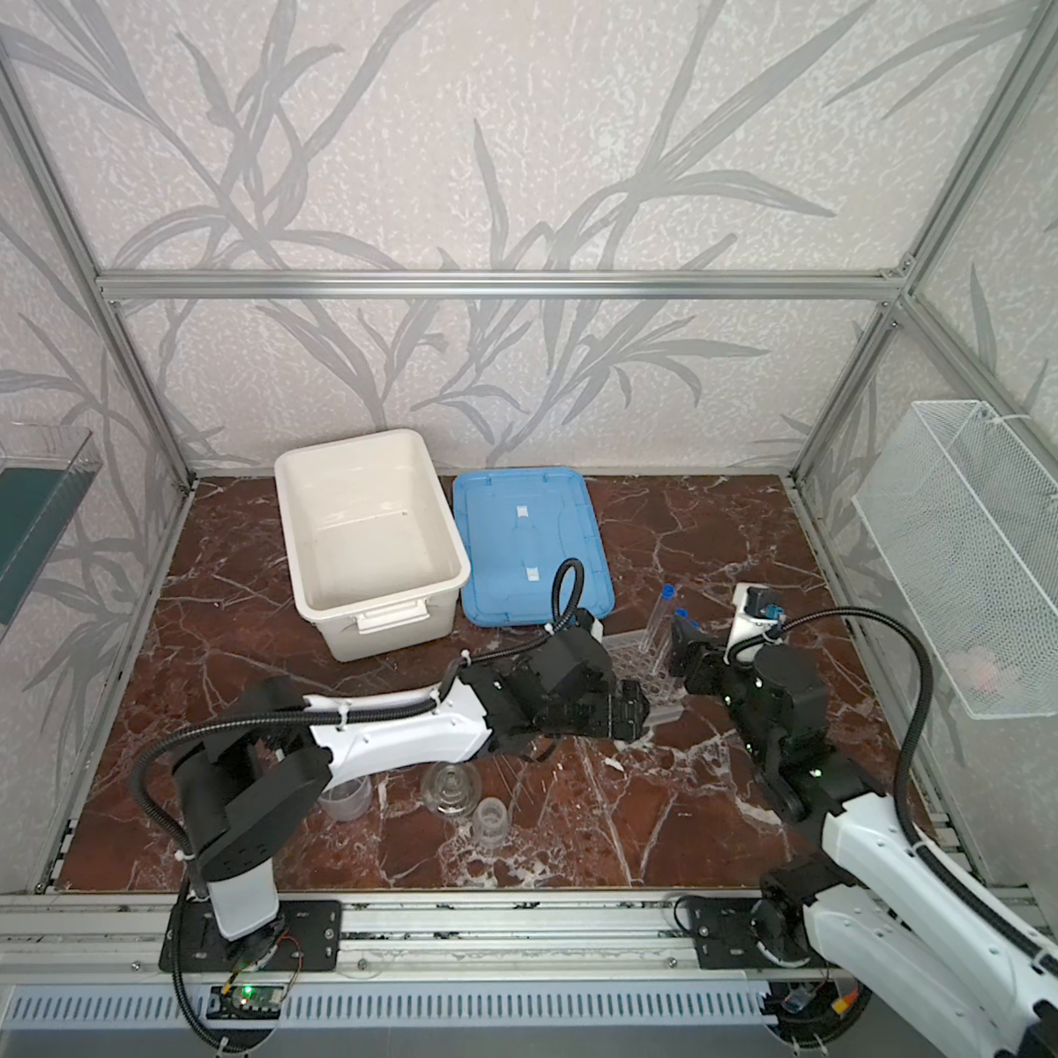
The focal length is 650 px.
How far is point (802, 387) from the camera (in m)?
1.14
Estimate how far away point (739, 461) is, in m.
1.28
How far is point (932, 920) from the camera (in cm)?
49.1
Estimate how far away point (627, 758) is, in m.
0.89
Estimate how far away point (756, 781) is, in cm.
62.7
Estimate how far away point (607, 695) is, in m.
0.73
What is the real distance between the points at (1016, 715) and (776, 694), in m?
0.34
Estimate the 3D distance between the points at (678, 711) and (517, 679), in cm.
36.9
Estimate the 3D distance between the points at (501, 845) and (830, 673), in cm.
56.0
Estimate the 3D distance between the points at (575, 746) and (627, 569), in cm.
33.3
